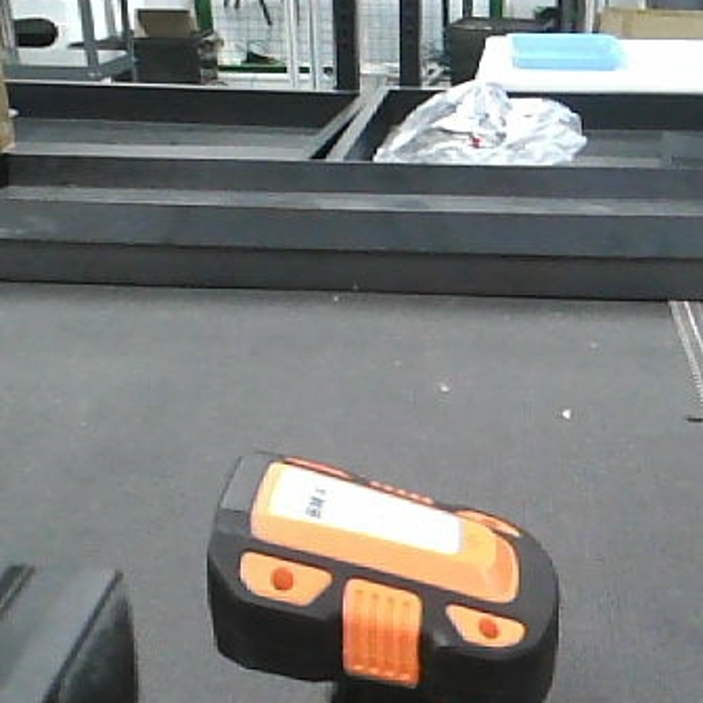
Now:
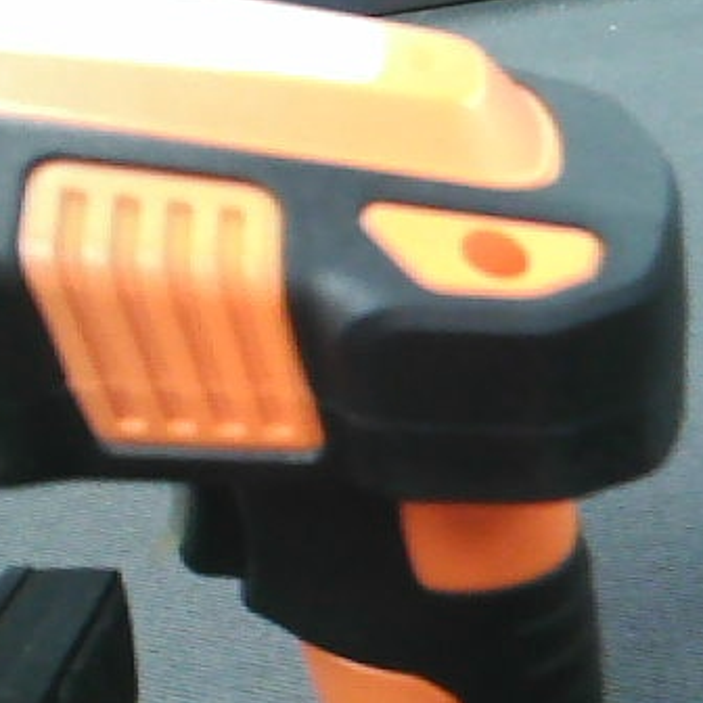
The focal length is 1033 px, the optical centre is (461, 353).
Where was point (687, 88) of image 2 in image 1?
[635, 410]
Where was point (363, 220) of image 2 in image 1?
[447, 611]
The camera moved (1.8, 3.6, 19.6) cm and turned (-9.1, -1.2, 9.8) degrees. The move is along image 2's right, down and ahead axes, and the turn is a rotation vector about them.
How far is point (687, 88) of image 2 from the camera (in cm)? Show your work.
Same point in image 1: (635, 410)
Lens distortion: small
With the camera's turn undone = (635, 410) rotated by (9.1, 1.2, -9.8) degrees = (652, 213)
Disparity in y = 213 - 88 = 125 px
Pixels from centre = 213 - 353 = -140 px
Depth = (focal length × move down - pixels from centre × move ahead) / disparity = (1033 × 3.6 - (-140) × 19.6) / 125 = (3718.8 - (-2744)) / 125 = 6462.8 / 125 = 51.7 cm
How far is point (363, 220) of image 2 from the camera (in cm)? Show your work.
Same point in image 1: (447, 611)
Lens distortion: small
With the camera's turn undone = (447, 611) rotated by (9.1, 1.2, -9.8) degrees = (498, 440)
Disparity in y = 440 - 220 = 220 px
Pixels from centre = 440 - 353 = 87 px
Depth = (focal length × move down - pixels from centre × move ahead) / disparity = (1033 × 3.6 - 87 × 19.6) / 220 = (3718.8 - 1705.2) / 220 = 2013.6 / 220 = 9.2 cm
